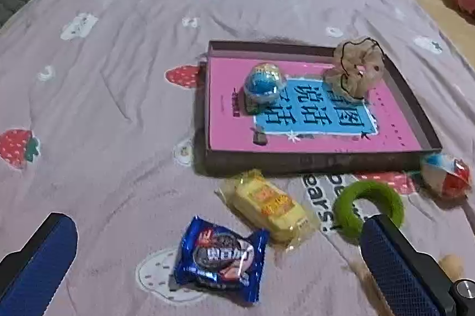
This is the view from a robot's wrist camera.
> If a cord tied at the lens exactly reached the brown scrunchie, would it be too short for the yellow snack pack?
no
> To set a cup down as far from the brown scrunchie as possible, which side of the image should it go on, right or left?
left
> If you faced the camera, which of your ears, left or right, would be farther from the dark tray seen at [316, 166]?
right
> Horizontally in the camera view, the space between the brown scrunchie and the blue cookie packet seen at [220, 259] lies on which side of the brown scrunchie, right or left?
left
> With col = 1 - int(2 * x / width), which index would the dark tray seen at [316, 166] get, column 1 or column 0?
column 0
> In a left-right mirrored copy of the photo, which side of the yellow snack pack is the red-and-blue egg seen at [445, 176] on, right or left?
left
